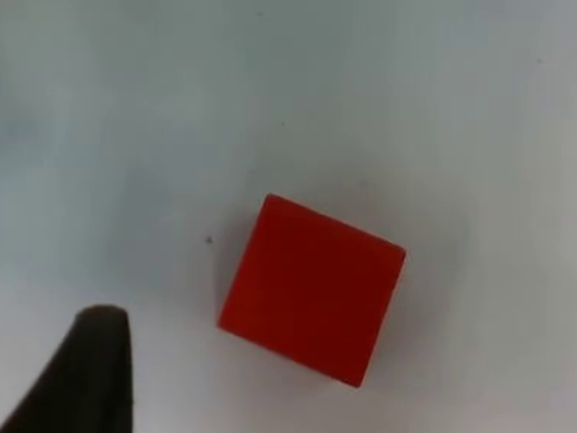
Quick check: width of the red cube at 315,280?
About 4.6 cm
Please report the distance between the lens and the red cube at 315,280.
About 29.1 cm
